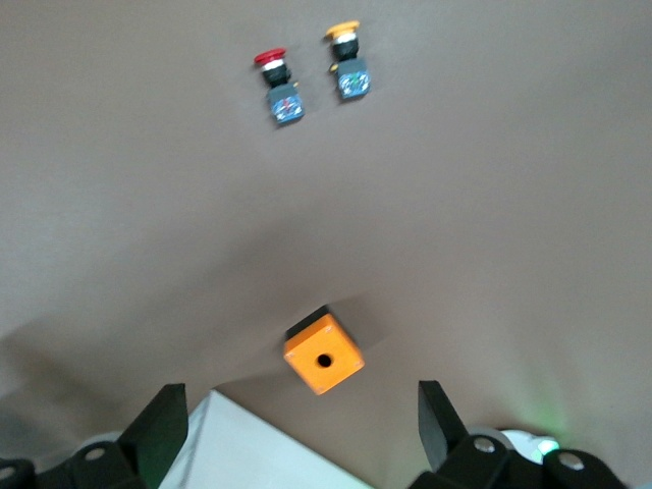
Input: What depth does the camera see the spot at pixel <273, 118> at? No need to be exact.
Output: Looking through the camera, the spot at pixel <273, 118> is about 48 cm away.
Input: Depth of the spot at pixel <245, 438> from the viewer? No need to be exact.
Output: The distance from the camera to the spot at pixel <245, 438> is 53 cm.
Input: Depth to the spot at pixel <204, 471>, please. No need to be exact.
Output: Measured from the camera, the spot at pixel <204, 471> is 44 cm away.
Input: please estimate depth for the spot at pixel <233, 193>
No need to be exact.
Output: As far as I can tell, the spot at pixel <233, 193> is 50 cm from the camera.
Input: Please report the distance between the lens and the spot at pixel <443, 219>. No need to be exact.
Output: In camera coordinates, the spot at pixel <443, 219> has a depth of 53 cm.
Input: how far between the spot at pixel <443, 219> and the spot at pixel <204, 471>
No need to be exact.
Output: Measured in 3D, the distance from the spot at pixel <443, 219> to the spot at pixel <204, 471> is 42 cm.
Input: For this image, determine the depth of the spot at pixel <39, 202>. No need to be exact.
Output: The depth of the spot at pixel <39, 202> is 48 cm.
